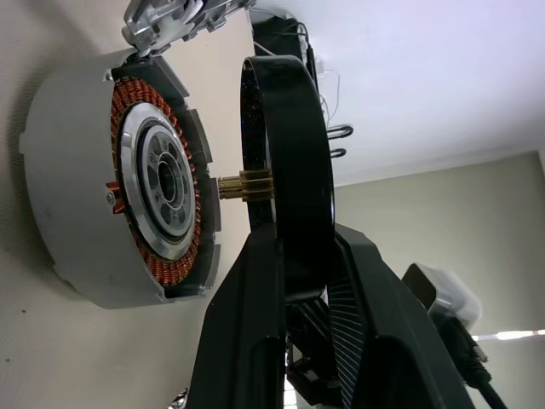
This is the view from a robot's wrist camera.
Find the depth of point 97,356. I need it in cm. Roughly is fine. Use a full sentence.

Relative to the camera, point 97,356 sits at a depth of 11 centimetres.

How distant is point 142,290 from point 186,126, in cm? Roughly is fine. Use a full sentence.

The Euclidean distance from point 186,126 to point 142,290 measures 10 centimetres.

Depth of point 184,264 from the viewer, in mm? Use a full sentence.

In this image, the depth of point 184,264 is roughly 139 millimetres.

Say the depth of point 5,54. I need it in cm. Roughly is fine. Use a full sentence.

Point 5,54 appears at a camera distance of 9 centimetres.

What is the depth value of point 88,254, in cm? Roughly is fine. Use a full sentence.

In camera coordinates, point 88,254 has a depth of 9 centimetres.

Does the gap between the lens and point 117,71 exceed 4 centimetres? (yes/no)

Yes.

